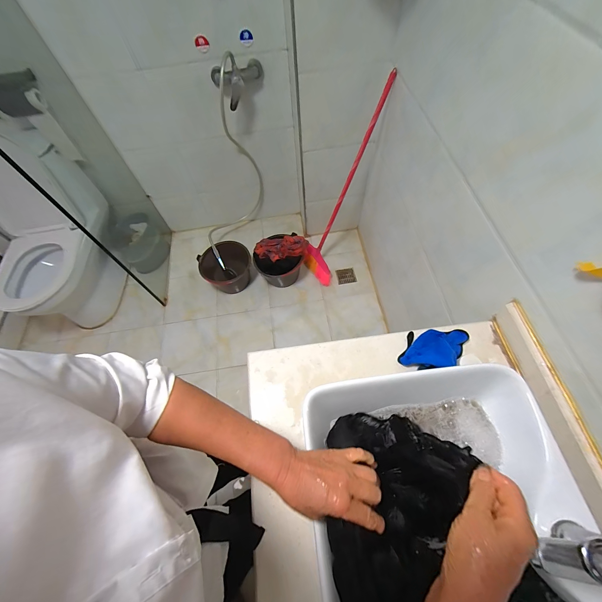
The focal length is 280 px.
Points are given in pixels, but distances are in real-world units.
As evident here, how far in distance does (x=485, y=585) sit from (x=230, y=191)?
179.3 centimetres

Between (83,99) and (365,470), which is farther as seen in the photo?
(83,99)

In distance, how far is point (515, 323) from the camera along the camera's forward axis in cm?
57.6

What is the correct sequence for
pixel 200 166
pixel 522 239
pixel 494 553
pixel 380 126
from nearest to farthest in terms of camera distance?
pixel 494 553 → pixel 522 239 → pixel 380 126 → pixel 200 166

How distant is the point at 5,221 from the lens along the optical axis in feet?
4.173

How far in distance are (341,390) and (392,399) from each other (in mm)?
102

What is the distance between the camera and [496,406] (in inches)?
18.82

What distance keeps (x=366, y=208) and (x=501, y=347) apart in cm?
104.8

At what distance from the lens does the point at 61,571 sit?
17.0 cm

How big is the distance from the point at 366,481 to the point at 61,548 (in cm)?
30.8

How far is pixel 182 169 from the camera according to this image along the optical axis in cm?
153.5

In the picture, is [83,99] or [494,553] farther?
[83,99]

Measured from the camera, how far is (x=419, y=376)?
460 millimetres

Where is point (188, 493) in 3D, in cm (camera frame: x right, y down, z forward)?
(-15.1, 25.8, 36.9)

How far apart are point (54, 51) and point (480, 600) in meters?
1.905

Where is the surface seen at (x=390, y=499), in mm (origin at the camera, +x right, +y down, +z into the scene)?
(128, 284, 394)

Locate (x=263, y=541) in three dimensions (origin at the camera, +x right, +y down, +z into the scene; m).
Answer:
(-0.064, 0.410, 0.471)

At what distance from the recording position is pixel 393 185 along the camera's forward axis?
1.252 m

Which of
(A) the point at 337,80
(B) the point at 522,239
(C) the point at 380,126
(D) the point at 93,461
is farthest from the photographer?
(C) the point at 380,126

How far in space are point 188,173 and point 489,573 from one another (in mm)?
1823

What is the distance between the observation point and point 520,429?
446mm

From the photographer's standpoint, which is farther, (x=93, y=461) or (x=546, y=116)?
(x=546, y=116)

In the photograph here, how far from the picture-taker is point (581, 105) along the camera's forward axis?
16.49 inches
